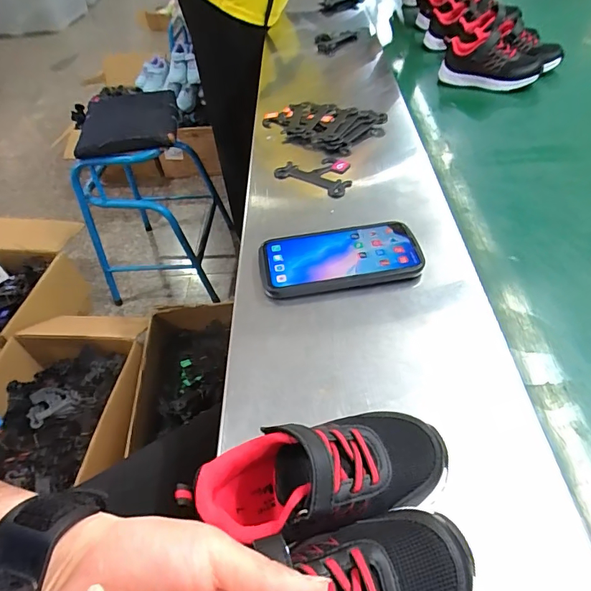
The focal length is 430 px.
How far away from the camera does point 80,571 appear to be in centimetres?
19.3

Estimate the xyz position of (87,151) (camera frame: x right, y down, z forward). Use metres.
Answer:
(-0.499, -0.344, 1.035)

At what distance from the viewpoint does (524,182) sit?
1.885 feet

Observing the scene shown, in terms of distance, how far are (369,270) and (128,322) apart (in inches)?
32.85

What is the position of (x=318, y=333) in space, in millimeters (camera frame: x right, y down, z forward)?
(21, 34, 394)

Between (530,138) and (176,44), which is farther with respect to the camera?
(176,44)

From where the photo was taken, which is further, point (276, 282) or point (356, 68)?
point (356, 68)

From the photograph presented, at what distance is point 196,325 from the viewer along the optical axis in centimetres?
112.0

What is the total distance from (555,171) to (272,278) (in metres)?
0.43

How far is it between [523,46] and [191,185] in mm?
1343

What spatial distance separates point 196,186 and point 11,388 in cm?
105.4

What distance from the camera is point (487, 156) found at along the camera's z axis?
0.61m

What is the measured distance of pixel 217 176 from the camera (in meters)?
1.75

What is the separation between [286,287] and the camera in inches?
16.60

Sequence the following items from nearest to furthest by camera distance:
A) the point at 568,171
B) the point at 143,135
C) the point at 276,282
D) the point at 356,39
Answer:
1. the point at 276,282
2. the point at 568,171
3. the point at 356,39
4. the point at 143,135

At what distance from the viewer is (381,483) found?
0.26m

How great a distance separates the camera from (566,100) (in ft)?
2.31

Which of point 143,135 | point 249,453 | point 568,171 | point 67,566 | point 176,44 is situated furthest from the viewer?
point 176,44

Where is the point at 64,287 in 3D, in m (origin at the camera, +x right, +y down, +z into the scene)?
(-0.672, -0.024, 1.260)

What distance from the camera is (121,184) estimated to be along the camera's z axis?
1722 mm

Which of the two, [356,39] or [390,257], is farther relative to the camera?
[356,39]

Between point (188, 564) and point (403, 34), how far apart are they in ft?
3.91

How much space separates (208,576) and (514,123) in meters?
0.73
